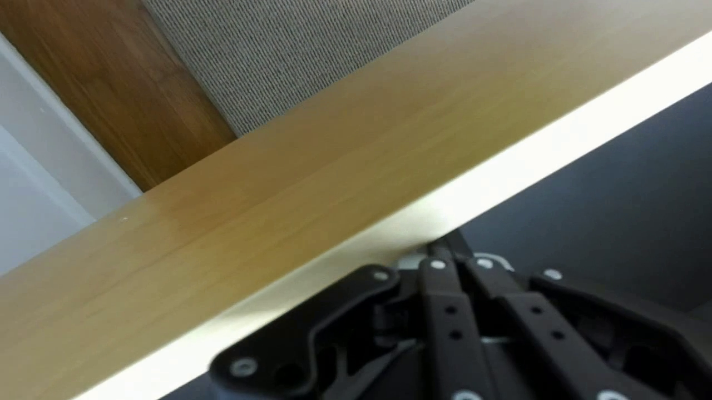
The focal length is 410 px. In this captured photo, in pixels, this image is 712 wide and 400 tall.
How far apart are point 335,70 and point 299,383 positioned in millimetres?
767

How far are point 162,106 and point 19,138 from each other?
22.5cm

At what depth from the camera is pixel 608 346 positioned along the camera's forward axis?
0.345 feet

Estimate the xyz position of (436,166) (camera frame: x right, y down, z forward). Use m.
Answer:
(0.027, -0.012, 0.143)

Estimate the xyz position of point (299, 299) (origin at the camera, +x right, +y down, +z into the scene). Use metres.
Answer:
(-0.020, 0.033, 0.139)

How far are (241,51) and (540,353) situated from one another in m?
0.772

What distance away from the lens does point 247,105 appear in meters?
0.785

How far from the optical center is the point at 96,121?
739 mm

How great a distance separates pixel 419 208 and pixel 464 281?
2.8 centimetres

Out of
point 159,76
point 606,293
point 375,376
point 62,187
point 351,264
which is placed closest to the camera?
point 375,376

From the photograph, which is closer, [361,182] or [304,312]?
[304,312]

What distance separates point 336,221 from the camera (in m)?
0.144

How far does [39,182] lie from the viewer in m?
0.589

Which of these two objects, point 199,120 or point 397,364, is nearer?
point 397,364

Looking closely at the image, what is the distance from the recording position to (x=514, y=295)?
4.06 inches

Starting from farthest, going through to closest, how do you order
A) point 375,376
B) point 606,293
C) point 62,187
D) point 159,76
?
point 159,76 → point 62,187 → point 606,293 → point 375,376

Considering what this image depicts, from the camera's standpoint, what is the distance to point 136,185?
79.8 cm

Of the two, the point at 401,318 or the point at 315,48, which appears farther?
the point at 315,48

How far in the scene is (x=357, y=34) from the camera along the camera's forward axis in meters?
0.777

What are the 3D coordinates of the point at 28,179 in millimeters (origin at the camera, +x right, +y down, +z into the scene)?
(-465, -31, 575)

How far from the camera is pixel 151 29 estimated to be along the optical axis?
2.302 feet

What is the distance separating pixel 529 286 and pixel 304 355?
0.070m

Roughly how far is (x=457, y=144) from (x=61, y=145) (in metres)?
0.736
